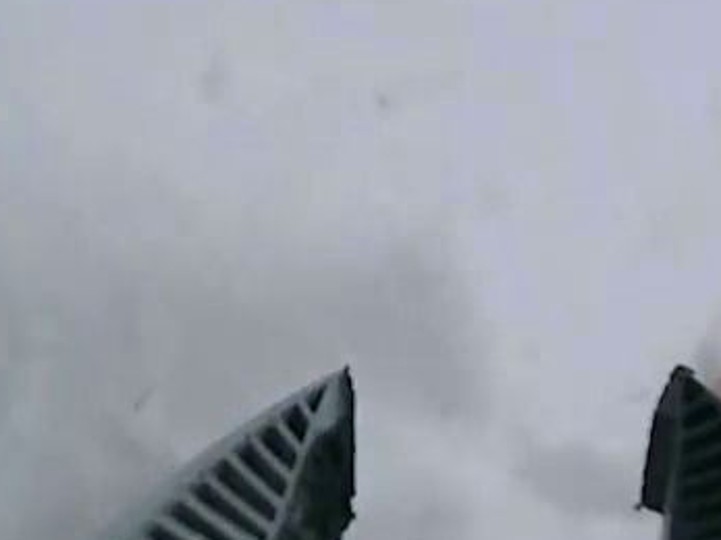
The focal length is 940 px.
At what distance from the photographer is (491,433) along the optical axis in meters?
0.155

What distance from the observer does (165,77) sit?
161mm

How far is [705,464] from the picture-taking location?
0.107 m

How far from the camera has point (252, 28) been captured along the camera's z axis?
0.534 ft

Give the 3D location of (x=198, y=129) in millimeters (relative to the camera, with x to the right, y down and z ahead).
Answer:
(-27, -24, 160)

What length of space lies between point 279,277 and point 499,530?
0.055 meters

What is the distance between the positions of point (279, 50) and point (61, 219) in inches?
1.82

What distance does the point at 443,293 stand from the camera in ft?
0.518

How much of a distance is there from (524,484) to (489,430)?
0.010m

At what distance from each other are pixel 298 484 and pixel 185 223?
0.066 m

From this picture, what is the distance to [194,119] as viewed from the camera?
0.525 feet

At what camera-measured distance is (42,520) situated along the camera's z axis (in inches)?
5.89

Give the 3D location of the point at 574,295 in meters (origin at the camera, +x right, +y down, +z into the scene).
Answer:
(0.037, 0.004, 0.159)

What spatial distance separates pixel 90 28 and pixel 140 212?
3.3 cm

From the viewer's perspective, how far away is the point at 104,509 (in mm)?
150

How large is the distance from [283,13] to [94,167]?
0.042 m

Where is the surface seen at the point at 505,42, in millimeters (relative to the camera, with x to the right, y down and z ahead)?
(26, -41, 165)

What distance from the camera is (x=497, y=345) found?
0.157m
